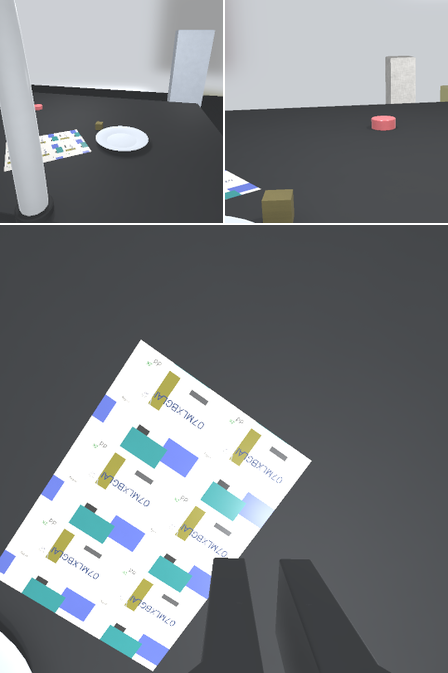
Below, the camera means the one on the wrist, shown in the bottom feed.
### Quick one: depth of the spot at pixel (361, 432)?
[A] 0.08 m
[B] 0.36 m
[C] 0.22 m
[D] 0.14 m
B

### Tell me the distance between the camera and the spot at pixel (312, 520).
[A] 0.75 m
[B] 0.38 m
B

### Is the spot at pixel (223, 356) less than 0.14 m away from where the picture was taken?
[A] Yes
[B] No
B

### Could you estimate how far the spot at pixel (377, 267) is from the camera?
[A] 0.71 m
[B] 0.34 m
B

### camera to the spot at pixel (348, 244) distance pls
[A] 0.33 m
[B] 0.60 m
A

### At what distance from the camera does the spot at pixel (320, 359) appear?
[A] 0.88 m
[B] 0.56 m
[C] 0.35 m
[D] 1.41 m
C

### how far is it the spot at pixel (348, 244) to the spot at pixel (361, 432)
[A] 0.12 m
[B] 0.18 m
B

